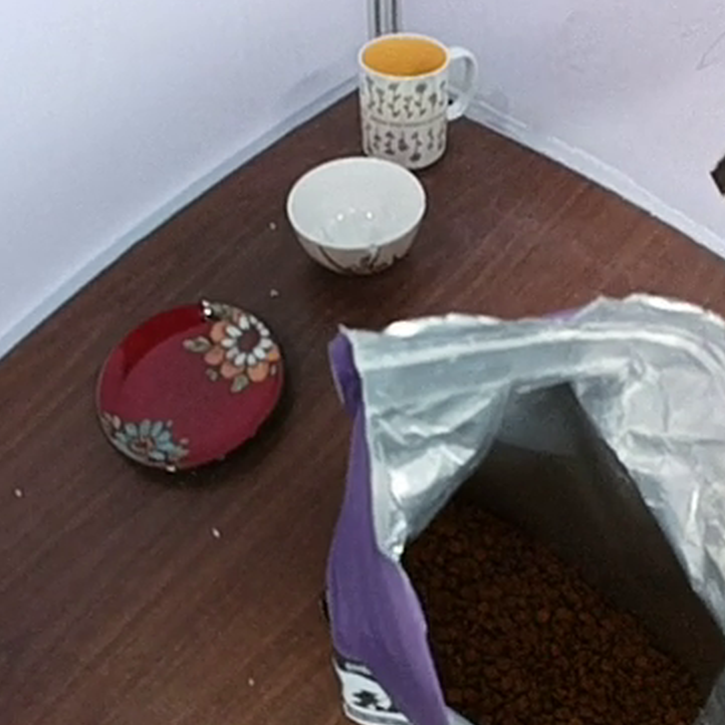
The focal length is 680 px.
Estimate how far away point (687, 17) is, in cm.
49.6
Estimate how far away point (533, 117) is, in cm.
71.8
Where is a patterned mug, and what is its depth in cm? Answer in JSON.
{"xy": [410, 97], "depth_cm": 57.3}
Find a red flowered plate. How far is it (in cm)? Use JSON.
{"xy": [189, 382], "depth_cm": 54.0}
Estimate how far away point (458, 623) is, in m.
0.365
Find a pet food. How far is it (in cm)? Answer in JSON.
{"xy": [561, 639], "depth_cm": 36.5}
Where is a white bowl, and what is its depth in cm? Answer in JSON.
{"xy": [356, 211], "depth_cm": 59.5}
